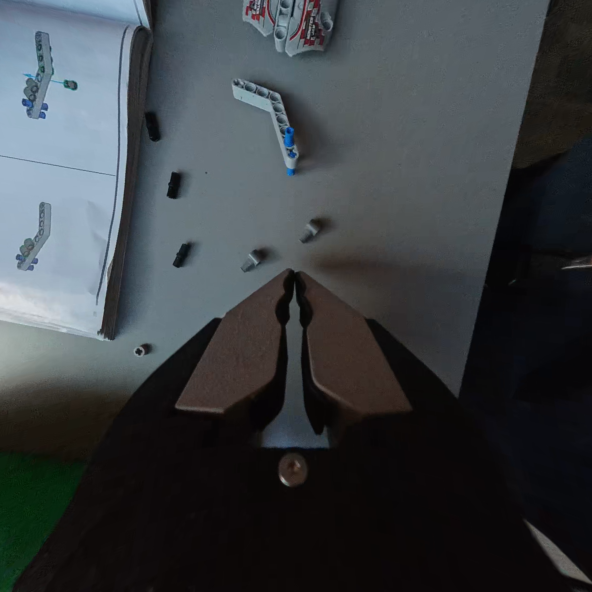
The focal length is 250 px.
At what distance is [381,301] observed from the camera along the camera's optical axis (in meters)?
0.164

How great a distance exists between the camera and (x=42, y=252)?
0.530 feet

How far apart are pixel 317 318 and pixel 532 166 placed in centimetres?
21.0

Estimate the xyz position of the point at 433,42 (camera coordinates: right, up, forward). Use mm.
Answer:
(84, 156, 153)

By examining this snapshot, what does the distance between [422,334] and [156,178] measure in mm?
203

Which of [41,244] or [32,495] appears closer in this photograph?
[32,495]

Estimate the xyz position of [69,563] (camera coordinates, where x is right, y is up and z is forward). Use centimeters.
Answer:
(-3.6, -4.2, 3.9)

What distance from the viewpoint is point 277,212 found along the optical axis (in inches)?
6.39

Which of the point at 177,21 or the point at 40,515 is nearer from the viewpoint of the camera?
the point at 40,515

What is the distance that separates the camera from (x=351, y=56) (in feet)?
0.508

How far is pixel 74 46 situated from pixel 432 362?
28.9cm

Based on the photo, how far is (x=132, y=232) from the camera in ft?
0.542

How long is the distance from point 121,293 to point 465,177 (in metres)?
0.238

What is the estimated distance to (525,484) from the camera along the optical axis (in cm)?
16.9

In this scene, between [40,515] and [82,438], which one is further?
[82,438]

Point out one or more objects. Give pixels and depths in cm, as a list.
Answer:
- grey desk (400, 198): 16.0 cm
- blue pin (289, 141): 14.0 cm
- open instruction booklet (64, 166): 15.6 cm
- bent grey beam (267, 110): 15.5 cm

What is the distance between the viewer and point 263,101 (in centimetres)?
15.1

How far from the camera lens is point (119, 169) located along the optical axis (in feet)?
0.505
